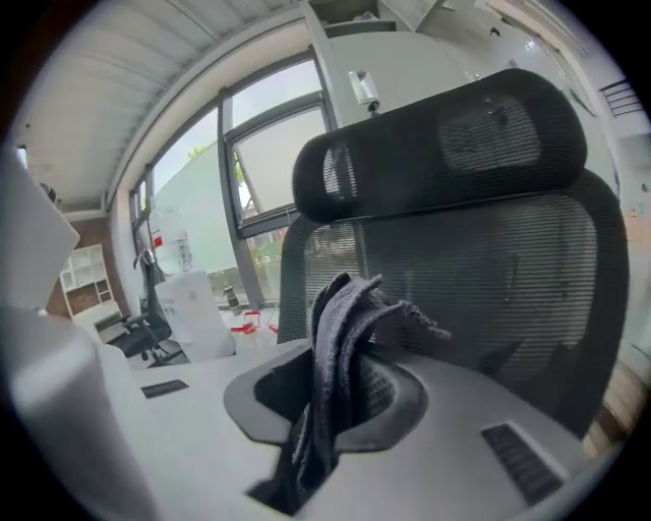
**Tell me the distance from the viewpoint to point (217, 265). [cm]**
133.4

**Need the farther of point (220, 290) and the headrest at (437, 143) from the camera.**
point (220, 290)

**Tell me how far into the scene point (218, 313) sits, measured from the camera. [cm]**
98.4

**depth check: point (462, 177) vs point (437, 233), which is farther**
point (437, 233)

